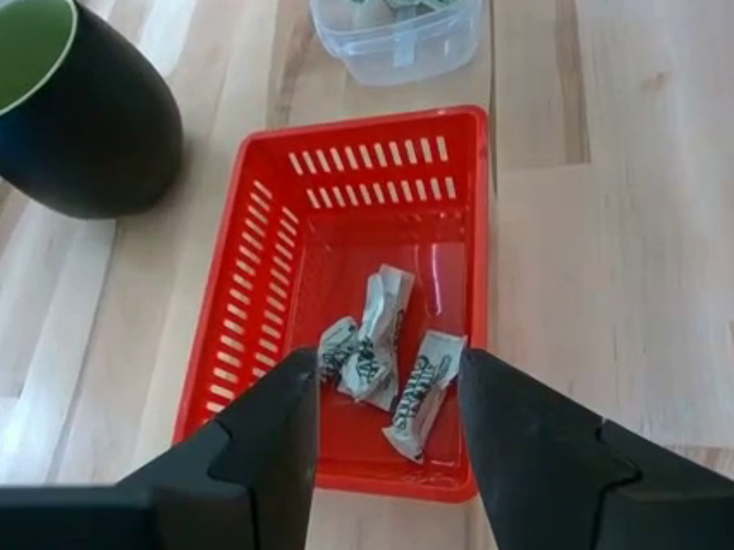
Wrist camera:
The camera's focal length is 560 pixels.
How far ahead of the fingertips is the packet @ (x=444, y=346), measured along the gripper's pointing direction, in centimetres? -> 11.3 cm from the fingertips.
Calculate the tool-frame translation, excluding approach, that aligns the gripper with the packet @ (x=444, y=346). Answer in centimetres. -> Go 3.3 cm to the right and 5.2 cm down.
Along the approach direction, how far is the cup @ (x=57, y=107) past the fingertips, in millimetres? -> Approximately 173 mm.
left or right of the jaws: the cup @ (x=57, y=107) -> Pretty sure it's left.
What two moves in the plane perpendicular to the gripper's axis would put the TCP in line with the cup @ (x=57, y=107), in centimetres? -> The in-plane displacement from the gripper axis to the cup @ (x=57, y=107) amounts to 14.3 cm to the left and 4.1 cm up.
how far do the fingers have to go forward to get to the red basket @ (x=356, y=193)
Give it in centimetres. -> 17.5 cm.
